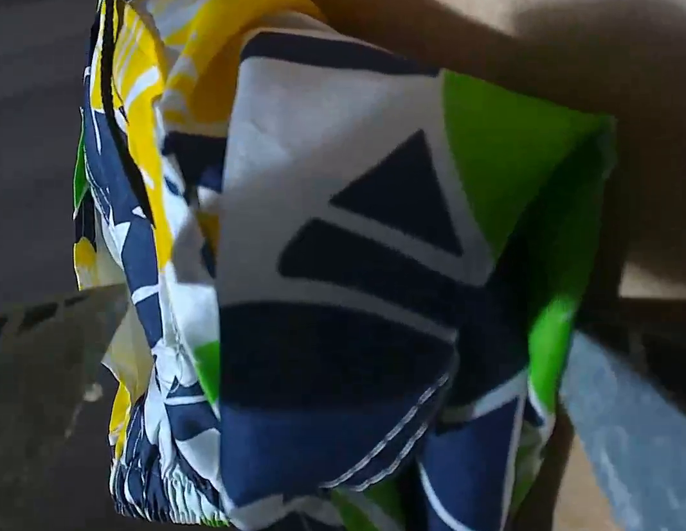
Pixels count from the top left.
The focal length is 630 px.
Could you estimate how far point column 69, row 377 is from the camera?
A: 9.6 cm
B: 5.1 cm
A
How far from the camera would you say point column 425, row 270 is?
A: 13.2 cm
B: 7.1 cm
B
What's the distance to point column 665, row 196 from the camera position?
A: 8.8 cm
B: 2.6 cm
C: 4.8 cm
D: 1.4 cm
A
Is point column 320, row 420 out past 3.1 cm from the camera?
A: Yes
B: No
A
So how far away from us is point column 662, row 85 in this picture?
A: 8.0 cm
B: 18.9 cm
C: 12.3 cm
A
